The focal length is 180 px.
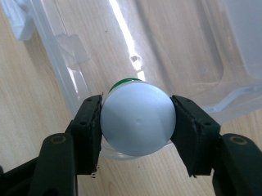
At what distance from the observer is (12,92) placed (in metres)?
0.21

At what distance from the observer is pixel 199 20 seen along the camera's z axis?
231 mm

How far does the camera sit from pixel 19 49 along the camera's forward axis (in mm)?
206

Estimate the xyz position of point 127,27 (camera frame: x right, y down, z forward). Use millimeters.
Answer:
(-5, -88, 220)

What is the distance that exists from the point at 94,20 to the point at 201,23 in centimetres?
13.6

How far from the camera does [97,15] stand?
21.5 centimetres

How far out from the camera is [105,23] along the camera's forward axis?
0.710 ft

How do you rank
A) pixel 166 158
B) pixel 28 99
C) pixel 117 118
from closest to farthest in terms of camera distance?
pixel 117 118, pixel 28 99, pixel 166 158

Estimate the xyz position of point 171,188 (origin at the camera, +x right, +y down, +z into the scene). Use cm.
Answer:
(5.3, 11.8, 23.5)

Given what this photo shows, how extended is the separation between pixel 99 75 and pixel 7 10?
0.363 ft

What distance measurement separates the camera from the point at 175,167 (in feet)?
0.77

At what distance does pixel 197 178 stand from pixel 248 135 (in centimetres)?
8.9

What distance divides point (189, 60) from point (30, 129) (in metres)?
0.22

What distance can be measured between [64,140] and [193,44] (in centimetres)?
21.2

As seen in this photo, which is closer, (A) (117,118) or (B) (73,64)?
(A) (117,118)

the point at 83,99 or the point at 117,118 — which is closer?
the point at 117,118

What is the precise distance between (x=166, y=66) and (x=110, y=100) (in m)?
0.15

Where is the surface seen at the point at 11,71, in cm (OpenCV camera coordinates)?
(-14.5, -3.2, 20.6)

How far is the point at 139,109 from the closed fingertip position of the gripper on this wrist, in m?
0.02

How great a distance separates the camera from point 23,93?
209mm

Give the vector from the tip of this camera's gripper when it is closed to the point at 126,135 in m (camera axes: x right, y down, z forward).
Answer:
(-0.005, 0.010, -0.023)

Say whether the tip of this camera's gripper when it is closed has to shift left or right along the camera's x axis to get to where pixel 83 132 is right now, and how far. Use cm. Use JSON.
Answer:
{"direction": "left", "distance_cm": 2.2}

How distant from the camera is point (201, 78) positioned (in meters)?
0.23

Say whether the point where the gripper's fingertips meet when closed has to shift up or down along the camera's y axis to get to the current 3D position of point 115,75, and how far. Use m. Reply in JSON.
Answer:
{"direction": "up", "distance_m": 0.037}

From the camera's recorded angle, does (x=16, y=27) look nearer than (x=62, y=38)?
Yes

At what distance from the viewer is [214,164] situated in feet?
0.24

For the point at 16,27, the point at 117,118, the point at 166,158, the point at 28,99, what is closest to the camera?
the point at 117,118
